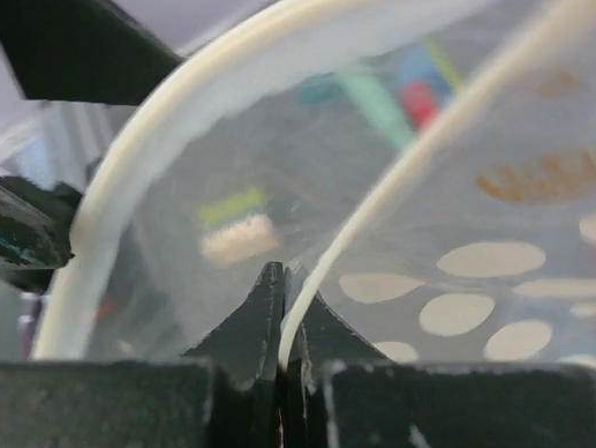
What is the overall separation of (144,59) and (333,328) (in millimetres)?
132

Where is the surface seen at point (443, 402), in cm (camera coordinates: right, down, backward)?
(0.9, 1.2, -3.3)

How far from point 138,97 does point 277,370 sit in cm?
14.7

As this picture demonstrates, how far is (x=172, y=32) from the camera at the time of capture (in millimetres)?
667

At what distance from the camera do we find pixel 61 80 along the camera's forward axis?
18.8 cm

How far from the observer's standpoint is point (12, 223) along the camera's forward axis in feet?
0.375

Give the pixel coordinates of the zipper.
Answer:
[150, 109]

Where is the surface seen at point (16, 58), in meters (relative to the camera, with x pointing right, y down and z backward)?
(-0.107, -0.063, -0.185)

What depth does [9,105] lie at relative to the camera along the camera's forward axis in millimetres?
643

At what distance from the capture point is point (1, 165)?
2.062 ft

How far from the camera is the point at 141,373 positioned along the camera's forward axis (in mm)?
34

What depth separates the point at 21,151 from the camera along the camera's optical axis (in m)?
0.629

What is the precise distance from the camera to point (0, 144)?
64.8 cm

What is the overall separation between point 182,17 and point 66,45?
527mm
